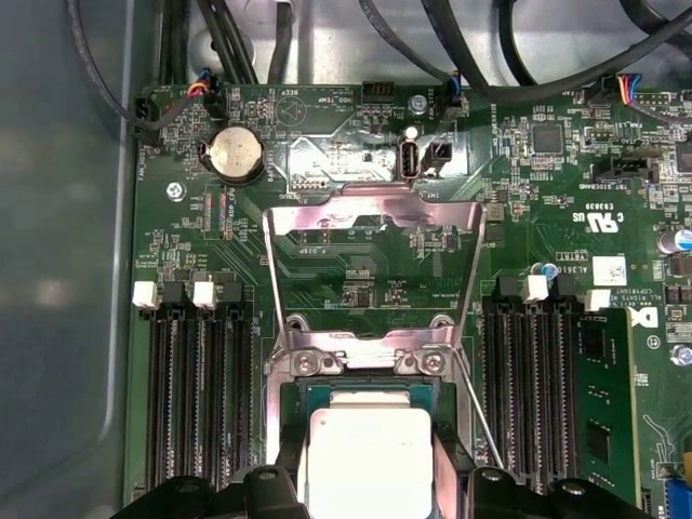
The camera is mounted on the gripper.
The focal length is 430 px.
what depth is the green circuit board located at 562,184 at 16.9cm
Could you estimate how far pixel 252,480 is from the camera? 10.1cm
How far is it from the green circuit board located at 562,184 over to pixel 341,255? 9.2cm
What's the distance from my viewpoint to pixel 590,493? 9.7cm
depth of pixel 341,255 16.5cm
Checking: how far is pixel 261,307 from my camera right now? 16.3cm
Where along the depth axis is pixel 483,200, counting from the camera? 16.8cm
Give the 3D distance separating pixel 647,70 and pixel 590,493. 18.1cm
